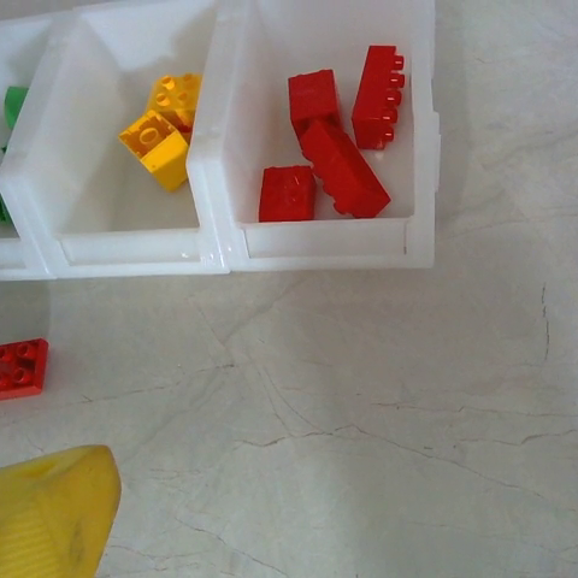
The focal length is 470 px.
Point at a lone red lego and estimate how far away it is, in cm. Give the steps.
Position in the image: (6, 367)
Edge pixels: (2, 345), (10, 397)
Size in pixels = sqrt((10 - 2)^2 + (397 - 345)^2) = 53 px
True size: about 3.4 cm
Depth = focal length * true size / size in pixels = 470 * 3.4 / 53 = 30.2 cm
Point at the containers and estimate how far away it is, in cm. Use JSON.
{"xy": [326, 241], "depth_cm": 26.3}
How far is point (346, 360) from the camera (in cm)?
27.8
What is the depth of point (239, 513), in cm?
25.6
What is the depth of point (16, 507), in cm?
6.7
